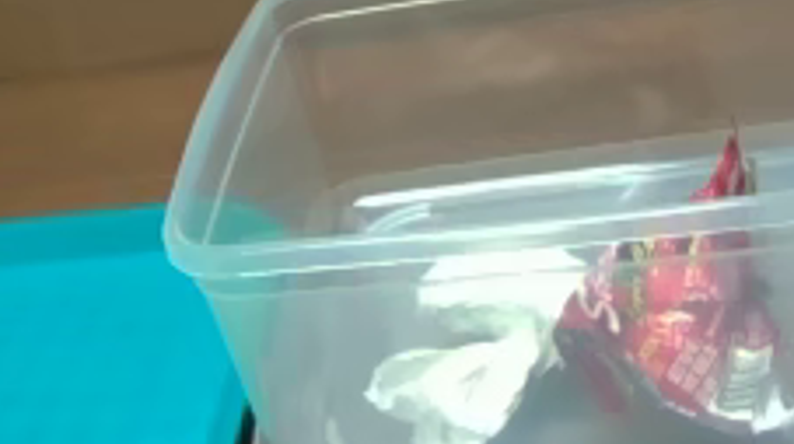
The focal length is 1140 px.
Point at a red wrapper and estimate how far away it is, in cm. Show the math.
Position in the image: (669, 333)
Endpoints: (574, 366), (767, 318)
Apparent span = sqrt((767 - 574)^2 + (366 - 318)^2) = 199 px
Actual span: about 4.9 cm
Distance from the camera = focal length * actual span / apparent span = 1140 * 4.9 / 199 = 28.1 cm
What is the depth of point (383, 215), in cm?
46.0
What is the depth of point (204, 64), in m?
0.66
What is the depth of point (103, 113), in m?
0.62
